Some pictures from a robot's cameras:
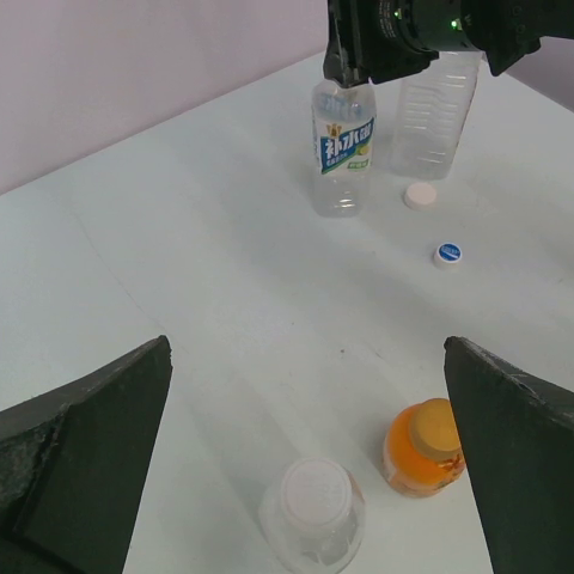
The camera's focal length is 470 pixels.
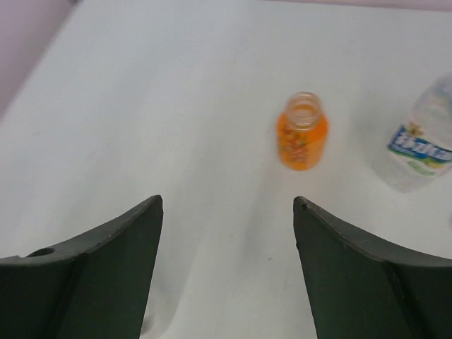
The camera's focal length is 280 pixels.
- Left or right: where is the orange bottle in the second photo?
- Right
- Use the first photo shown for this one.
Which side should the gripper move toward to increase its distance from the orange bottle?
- Left
